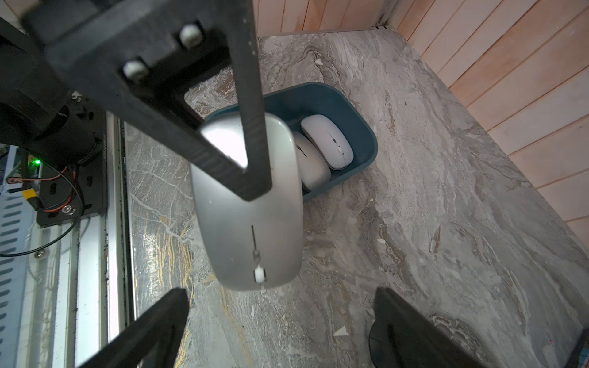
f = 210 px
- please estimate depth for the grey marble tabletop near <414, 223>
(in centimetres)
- ~33.3cm
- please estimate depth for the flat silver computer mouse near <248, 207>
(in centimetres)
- ~10.6cm
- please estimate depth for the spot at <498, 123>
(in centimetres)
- ~45.7cm
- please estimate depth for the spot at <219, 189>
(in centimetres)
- ~10.2cm
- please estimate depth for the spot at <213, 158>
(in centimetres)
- ~8.7cm
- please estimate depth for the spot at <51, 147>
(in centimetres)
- ~24.2cm
